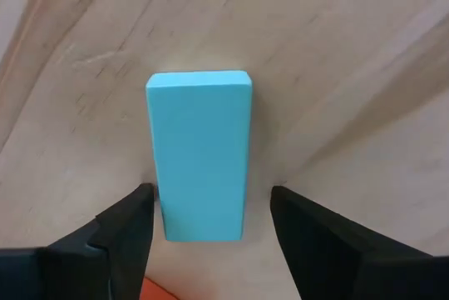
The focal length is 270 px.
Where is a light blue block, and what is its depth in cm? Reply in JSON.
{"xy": [198, 100], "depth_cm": 7.6}
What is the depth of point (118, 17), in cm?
7.9
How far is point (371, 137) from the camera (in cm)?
9.5
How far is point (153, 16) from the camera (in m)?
0.078
